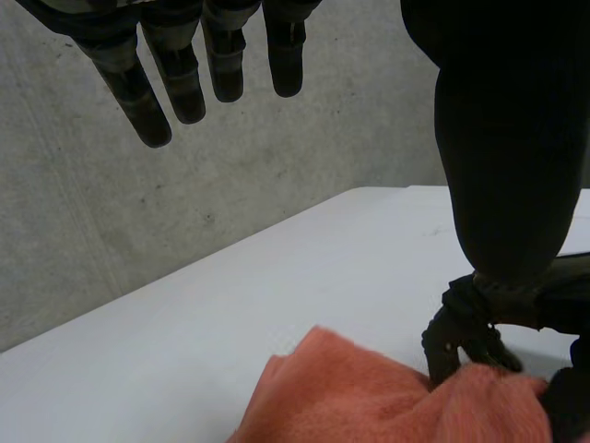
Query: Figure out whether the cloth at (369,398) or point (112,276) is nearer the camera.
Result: the cloth at (369,398)
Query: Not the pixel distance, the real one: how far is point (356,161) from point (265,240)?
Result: 399 mm
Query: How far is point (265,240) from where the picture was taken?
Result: 767 mm
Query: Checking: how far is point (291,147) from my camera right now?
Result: 871 mm
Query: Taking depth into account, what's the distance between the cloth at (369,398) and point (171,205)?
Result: 552 mm
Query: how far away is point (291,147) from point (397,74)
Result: 466 mm
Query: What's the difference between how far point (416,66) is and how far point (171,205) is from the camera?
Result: 428 mm
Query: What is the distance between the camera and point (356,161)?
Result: 1012 mm
